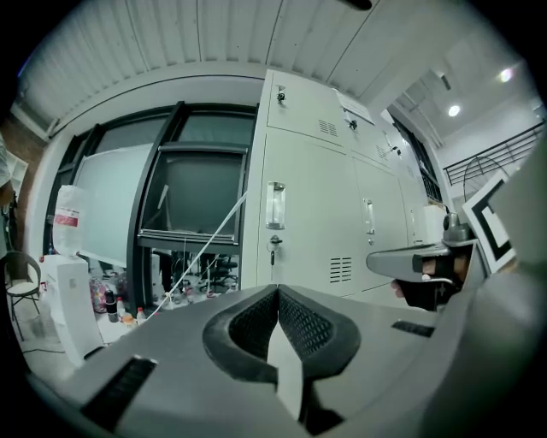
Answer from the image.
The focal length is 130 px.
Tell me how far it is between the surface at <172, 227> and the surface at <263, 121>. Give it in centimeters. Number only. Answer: 113.2
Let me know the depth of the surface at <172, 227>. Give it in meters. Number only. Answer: 0.951
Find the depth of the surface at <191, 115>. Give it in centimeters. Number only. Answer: 115.1
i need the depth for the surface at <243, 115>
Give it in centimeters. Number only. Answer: 125.6
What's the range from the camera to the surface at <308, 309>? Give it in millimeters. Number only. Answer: 68
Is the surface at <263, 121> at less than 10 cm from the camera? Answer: no
